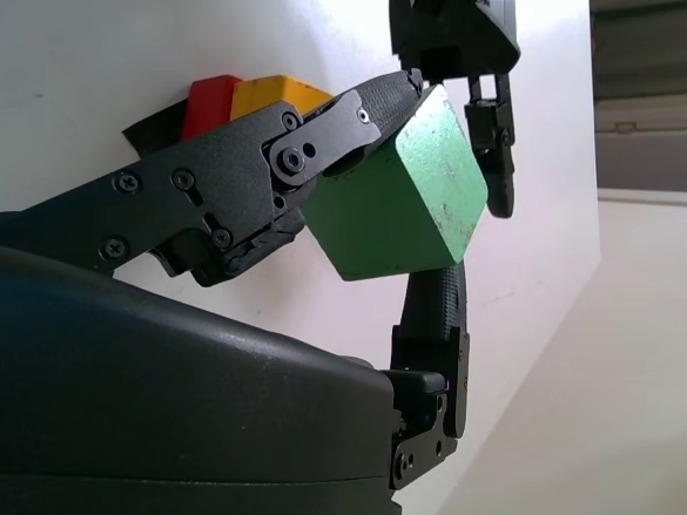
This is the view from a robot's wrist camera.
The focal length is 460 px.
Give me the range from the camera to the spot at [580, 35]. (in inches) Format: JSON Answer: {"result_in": 23.8}
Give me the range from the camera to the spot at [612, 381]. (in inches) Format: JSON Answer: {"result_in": 22.7}
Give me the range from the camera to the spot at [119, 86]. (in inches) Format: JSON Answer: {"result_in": 10.2}
